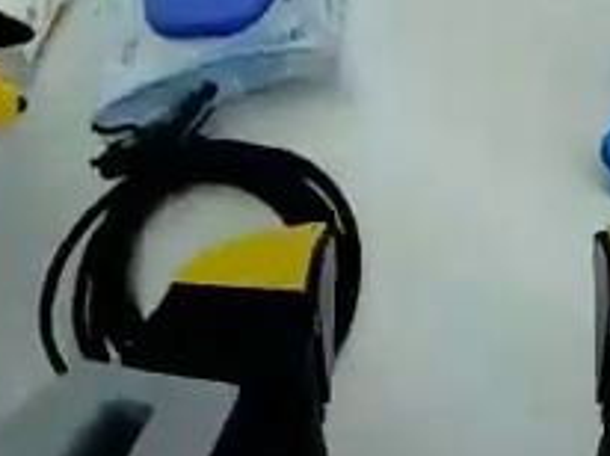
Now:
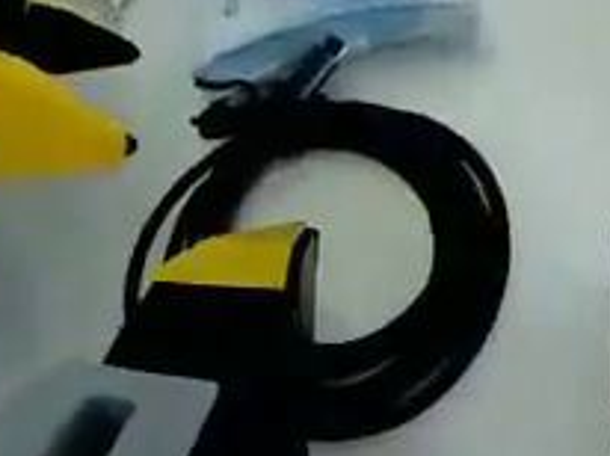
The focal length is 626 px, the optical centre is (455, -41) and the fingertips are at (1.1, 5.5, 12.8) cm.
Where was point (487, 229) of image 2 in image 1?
[349, 252]
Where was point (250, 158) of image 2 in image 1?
[143, 196]
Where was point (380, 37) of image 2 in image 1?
[251, 80]
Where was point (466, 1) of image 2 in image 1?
[324, 45]
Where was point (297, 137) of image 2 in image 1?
[182, 174]
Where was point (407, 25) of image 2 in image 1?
[273, 68]
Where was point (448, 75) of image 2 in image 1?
[311, 113]
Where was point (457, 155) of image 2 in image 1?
[318, 186]
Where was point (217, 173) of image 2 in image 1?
[114, 209]
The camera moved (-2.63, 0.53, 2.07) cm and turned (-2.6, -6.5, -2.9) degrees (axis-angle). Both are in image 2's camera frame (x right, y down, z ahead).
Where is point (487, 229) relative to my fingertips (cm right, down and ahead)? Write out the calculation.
Same point in image 1: (349, 252)
Lens distortion: too large to triangulate
Depth ~ 15.3 cm
Right of the camera ~ 0.8 cm
Down from the camera ~ 7.1 cm
Offset = (right, down, depth) - fingertips = (0.8, 7.1, 15.3) - (1.1, 5.5, 12.8) = (-0.3, 1.6, 2.5) cm
Between the fingers? no
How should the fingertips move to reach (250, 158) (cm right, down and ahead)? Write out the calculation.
Same point in image 1: (143, 196)
Lens distortion: too large to triangulate
Depth ~ 18.3 cm
Right of the camera ~ -6.5 cm
Down from the camera ~ 6.3 cm
Offset = (right, down, depth) - fingertips = (-6.5, 6.3, 18.3) - (1.1, 5.5, 12.8) = (-7.6, 0.8, 5.5) cm
Between the fingers? no
